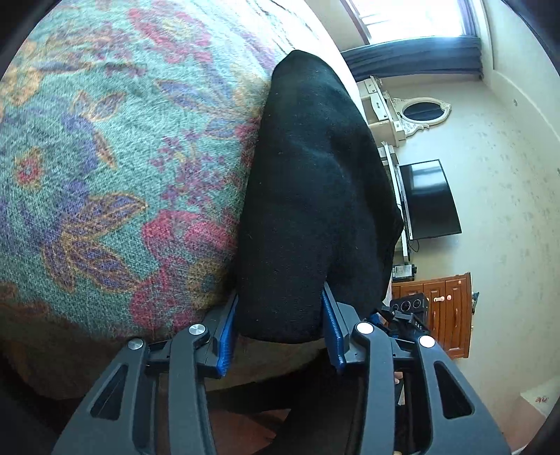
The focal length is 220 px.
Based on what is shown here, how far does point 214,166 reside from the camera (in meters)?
0.11

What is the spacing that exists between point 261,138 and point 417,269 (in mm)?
2064

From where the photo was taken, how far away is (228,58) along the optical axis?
114 millimetres

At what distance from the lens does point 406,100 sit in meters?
2.36

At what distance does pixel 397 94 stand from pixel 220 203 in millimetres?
3702

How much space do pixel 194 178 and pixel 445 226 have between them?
2011 mm

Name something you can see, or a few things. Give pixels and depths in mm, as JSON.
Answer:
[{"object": "bed", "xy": [105, 157], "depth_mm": 60}, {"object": "black pants", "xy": [308, 196], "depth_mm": 111}]

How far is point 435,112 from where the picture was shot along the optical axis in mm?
2062

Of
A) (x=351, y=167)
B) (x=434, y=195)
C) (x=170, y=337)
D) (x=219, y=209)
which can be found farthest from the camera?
(x=434, y=195)

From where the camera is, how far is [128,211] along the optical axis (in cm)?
6.9

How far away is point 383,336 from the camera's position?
68 millimetres

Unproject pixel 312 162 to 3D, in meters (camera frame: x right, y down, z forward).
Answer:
(0.019, -0.039, 0.116)

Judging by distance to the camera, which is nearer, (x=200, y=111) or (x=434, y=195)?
(x=200, y=111)

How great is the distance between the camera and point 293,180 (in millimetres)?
111

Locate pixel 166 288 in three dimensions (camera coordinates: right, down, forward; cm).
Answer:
(-4.9, 2.4, 8.2)

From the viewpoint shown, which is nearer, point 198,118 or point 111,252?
point 111,252

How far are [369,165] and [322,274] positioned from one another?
10.8 centimetres

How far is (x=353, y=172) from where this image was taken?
0.15 meters
